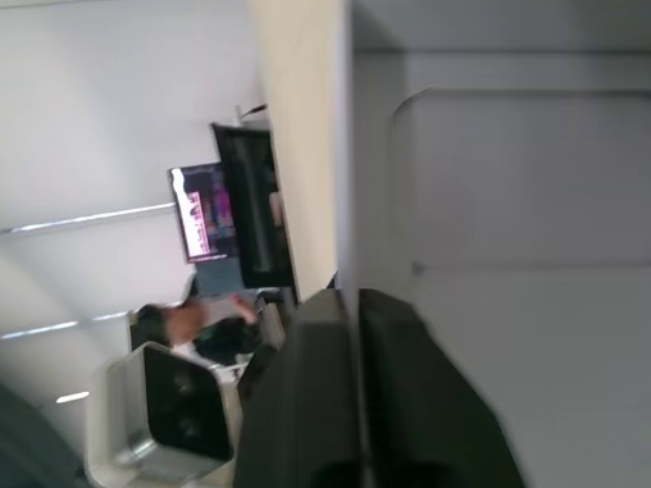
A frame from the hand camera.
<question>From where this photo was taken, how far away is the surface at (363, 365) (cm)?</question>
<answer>It's 7.9cm away.</answer>
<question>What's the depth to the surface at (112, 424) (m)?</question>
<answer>Depth: 0.186m.</answer>
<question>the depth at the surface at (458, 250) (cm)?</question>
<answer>Depth: 12.0cm.</answer>
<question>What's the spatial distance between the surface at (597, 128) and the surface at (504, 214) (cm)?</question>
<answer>That's roughly 3.1cm.</answer>
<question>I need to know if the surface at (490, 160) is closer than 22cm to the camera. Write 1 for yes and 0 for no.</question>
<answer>1</answer>
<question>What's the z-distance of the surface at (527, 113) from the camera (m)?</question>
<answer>Looks like 0.124m.</answer>
